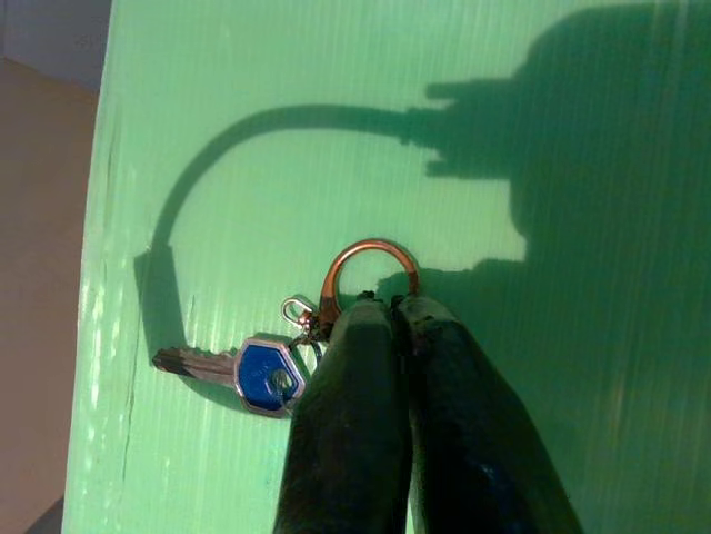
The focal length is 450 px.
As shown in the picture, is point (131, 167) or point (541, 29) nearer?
point (541, 29)

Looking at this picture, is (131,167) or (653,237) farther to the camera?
(131,167)

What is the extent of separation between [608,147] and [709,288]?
0.131 ft

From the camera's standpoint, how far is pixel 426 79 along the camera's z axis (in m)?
0.11

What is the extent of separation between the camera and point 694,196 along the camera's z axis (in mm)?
102

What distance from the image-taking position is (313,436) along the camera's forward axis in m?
0.06

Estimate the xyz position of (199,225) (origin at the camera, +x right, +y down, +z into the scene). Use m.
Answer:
(-0.047, -0.012, 0.132)

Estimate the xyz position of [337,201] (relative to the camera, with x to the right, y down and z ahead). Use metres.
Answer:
(-0.005, -0.017, 0.119)

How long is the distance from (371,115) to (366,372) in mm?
74

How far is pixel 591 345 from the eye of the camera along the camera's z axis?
10.9 cm

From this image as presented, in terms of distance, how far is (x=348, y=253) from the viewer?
117 mm

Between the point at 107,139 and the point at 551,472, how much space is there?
0.14m

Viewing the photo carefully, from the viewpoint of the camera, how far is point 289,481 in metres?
0.07

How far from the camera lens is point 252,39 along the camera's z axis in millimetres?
122

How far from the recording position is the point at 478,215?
0.11m

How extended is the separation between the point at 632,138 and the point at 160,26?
13.1 centimetres

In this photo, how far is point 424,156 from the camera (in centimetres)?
11.2

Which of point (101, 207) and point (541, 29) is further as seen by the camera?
point (101, 207)

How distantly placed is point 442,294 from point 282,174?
54 mm

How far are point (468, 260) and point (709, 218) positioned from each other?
0.180 ft

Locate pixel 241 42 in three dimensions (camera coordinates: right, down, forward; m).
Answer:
(-0.032, -0.061, 0.123)
